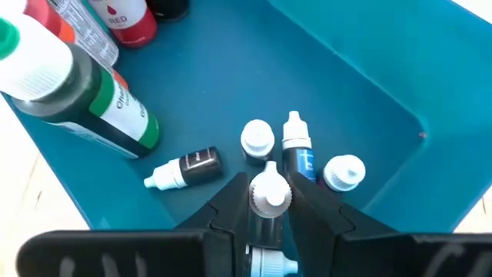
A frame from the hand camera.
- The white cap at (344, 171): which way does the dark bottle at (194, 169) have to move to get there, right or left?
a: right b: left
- a: right
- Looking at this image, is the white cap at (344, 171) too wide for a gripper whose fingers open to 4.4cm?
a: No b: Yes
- a: No
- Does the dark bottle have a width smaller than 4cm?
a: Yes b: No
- a: Yes
